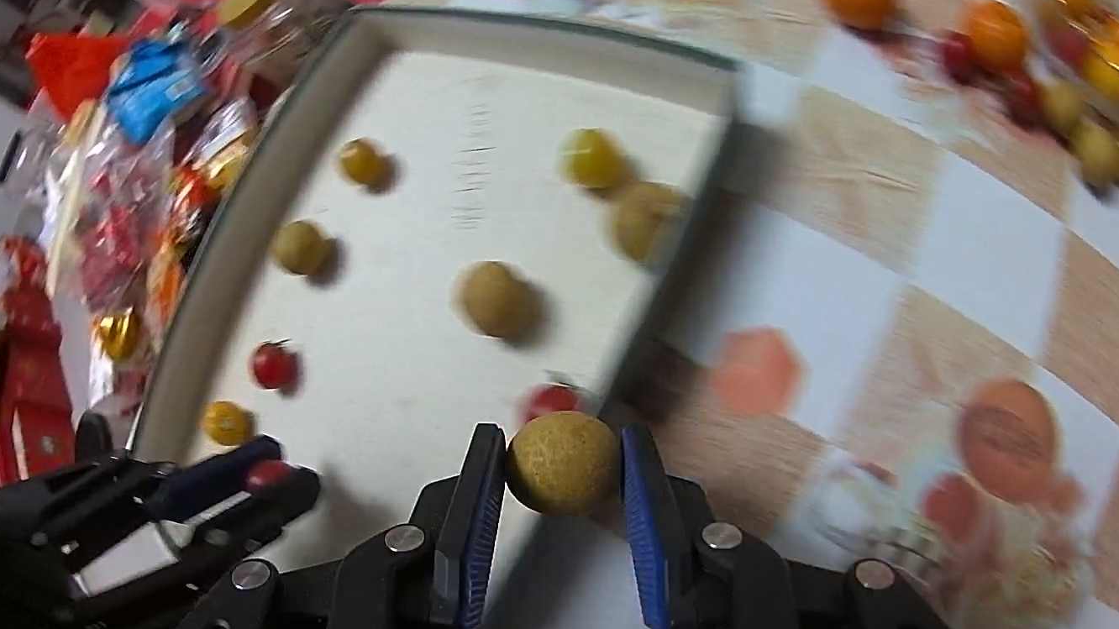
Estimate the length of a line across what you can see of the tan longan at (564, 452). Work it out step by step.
True size ~ 2.4 cm
Edges: (564, 411), (564, 516)
Size in the image = 516 - 411 = 105 px
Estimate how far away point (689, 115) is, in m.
0.19
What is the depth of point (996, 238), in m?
0.14
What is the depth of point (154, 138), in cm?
44.5
